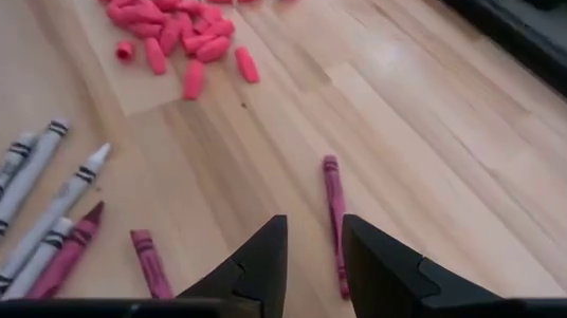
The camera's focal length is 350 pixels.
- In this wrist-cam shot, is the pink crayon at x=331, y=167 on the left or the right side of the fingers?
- right
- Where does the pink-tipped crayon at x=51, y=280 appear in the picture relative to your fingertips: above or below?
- below
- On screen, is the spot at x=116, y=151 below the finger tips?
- no
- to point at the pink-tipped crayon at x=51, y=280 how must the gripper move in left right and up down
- left 4.5 inches, down 1.8 inches
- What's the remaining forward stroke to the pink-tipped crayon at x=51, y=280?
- roughly 1.1 inches
